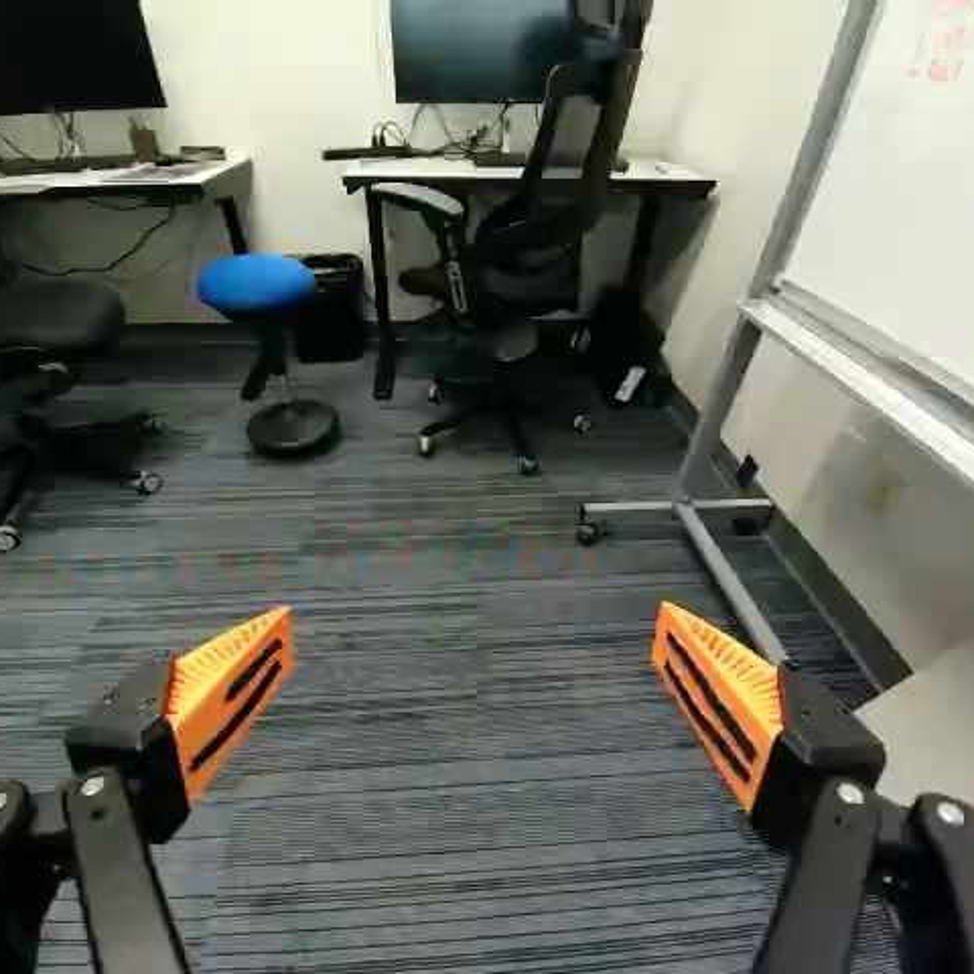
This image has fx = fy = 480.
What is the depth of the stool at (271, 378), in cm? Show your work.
True size ≈ 61.5 cm
Edges: (251, 255), (285, 457)
Size in pixels = √((285 − 251)² + (457 − 255)²) = 205 px
Depth = focal length × true size ÷ size in pixels = 480 × 61.5 ÷ 205 = 144.0 cm
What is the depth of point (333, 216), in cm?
205.8
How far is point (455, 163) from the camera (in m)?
1.771
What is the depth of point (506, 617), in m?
1.216
